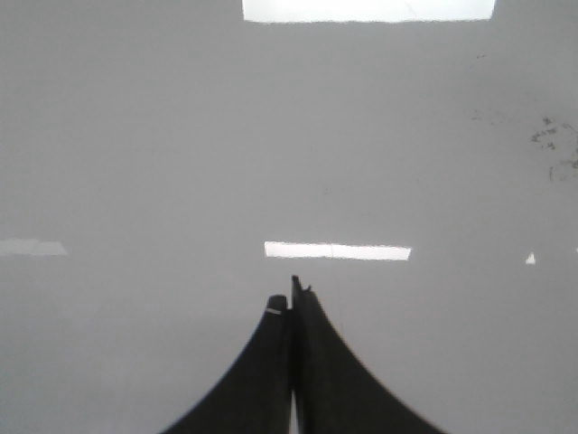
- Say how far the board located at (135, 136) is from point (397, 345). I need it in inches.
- 11.1 inches
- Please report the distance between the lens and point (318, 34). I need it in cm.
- 39.6 centimeters
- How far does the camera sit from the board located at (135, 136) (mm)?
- 390 millimeters
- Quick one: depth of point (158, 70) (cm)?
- 39.8 centimeters
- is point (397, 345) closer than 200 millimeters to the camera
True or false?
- false
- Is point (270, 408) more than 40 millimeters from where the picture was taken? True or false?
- true
